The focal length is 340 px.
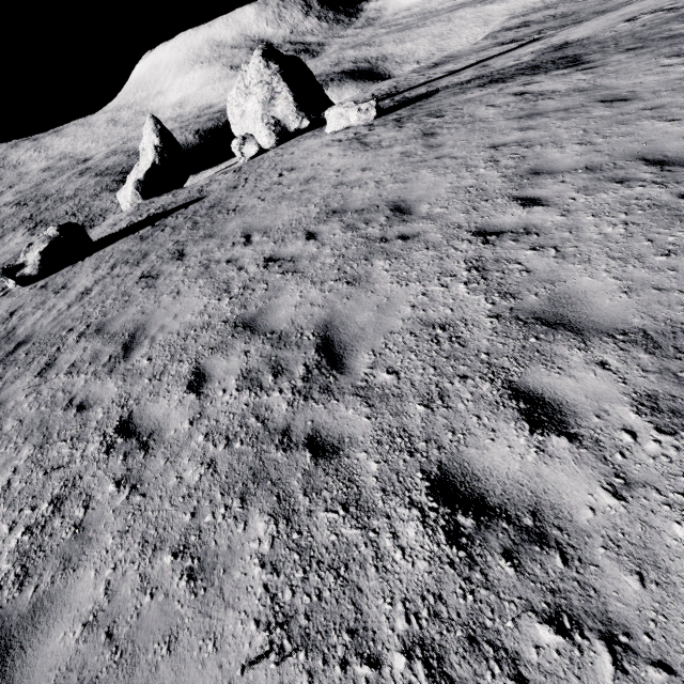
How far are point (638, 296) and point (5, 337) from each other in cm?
1286

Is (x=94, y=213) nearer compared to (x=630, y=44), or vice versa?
(x=630, y=44)

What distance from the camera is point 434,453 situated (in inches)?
116

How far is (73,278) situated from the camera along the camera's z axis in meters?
11.3

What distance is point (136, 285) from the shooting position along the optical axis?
8594 mm

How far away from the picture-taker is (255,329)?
5258 mm

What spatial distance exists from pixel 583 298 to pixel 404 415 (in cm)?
235

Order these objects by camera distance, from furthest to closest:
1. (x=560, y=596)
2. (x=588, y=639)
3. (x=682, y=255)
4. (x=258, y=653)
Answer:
(x=682, y=255), (x=258, y=653), (x=560, y=596), (x=588, y=639)

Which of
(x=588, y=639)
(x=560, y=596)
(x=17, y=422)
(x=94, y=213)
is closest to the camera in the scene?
(x=588, y=639)

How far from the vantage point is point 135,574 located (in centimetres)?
295

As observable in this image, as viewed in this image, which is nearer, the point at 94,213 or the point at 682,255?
the point at 682,255

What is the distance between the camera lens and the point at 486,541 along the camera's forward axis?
7.79ft

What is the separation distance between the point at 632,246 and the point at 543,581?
12.9 ft

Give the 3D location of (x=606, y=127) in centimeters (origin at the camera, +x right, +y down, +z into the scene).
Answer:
(523, -424, 677)

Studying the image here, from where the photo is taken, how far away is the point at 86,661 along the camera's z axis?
257 centimetres

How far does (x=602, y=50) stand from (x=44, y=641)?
19341 millimetres

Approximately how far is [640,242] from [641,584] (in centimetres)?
379

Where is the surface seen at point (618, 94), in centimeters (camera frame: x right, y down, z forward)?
(651, -583, 805)

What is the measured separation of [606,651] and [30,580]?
4590 mm

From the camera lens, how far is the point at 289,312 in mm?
5344

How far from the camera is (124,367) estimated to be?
568 centimetres

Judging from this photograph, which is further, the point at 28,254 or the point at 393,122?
the point at 393,122

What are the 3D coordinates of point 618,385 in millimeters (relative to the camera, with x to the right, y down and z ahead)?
(2334, 366, 2889)
